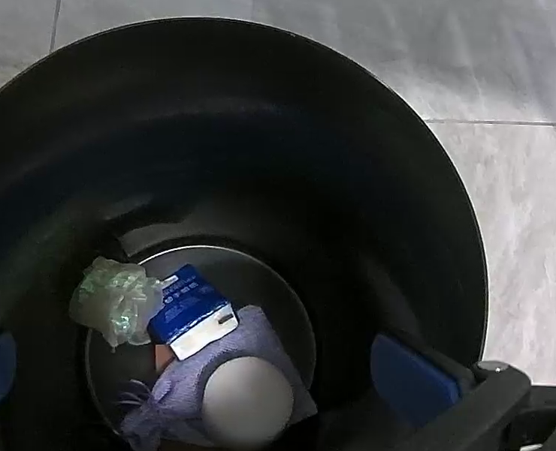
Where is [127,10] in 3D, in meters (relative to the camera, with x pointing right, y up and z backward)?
(-0.154, 0.226, -0.542)

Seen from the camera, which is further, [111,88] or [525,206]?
[525,206]

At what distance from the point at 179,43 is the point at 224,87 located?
3.1 cm

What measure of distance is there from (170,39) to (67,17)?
382mm

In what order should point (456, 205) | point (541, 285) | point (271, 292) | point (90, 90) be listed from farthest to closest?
point (541, 285)
point (271, 292)
point (90, 90)
point (456, 205)

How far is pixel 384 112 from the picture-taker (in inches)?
8.69

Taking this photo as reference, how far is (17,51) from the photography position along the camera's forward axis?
512mm

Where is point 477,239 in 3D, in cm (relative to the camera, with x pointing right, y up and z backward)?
(7.3, -0.6, -19.6)

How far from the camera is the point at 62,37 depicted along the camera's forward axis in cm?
52.3

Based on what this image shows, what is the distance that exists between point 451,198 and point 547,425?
0.129 metres

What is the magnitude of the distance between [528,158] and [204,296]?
1.184 ft

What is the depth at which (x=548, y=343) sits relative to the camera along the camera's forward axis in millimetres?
475

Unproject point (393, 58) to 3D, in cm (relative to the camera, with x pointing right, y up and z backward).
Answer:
(12.3, 17.1, -55.6)

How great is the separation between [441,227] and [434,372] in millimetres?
119

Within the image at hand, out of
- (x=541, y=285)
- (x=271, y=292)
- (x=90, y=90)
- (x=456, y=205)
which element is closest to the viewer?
(x=456, y=205)

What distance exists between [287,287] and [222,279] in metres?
0.052

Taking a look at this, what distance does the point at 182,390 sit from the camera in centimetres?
37.2

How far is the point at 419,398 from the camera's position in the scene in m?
0.114

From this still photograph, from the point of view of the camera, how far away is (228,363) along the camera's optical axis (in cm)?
36.1

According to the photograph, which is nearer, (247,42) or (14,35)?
(247,42)

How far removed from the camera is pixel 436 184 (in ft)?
0.711

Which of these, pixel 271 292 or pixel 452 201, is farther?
pixel 271 292

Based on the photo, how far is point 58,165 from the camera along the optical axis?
9.97 inches
